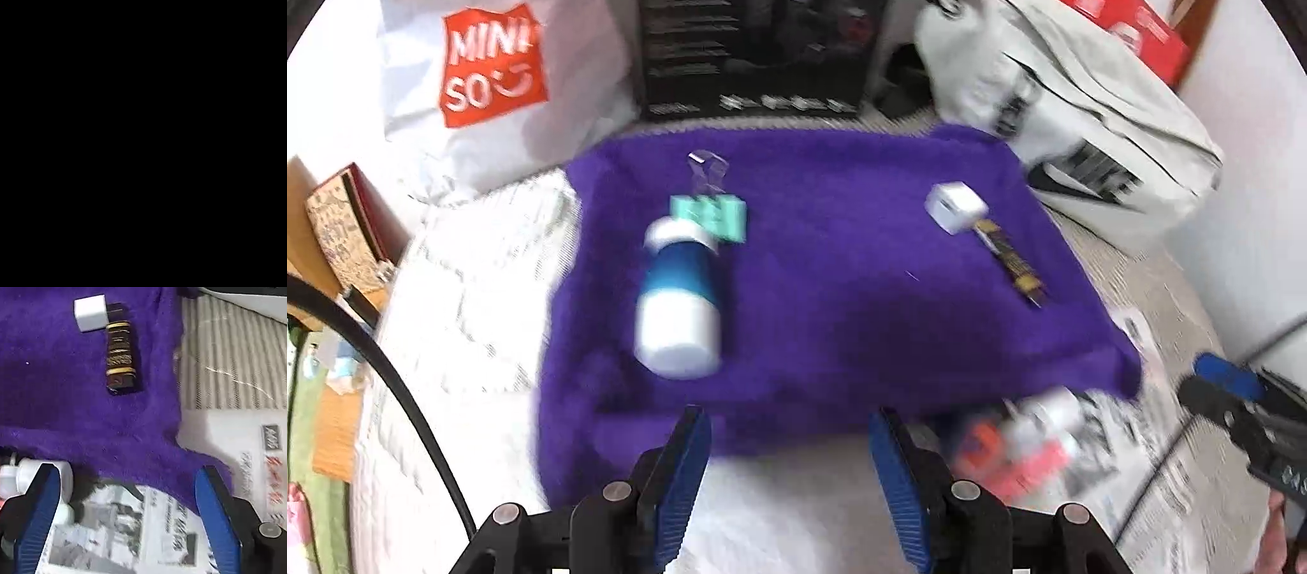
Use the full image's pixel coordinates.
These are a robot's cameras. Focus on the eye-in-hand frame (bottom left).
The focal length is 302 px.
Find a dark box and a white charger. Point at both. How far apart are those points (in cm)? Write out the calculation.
Dark box: at (122, 360), depth ≈ 24.8 cm
White charger: at (90, 311), depth ≈ 27.0 cm
Offset in the image plane ≈ 5.6 cm
Depth offset = 27.0 - 24.8 = 2.2 cm
Distance = sqrt(offset in the image plane^2 + depth offset^2) = sqrt(5.6^2 + 2.2^2) = 6.0 cm
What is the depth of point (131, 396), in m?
0.238
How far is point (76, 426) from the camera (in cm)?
23.0
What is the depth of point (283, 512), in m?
0.168
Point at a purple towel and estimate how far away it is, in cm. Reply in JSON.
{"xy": [32, 383], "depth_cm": 26.1}
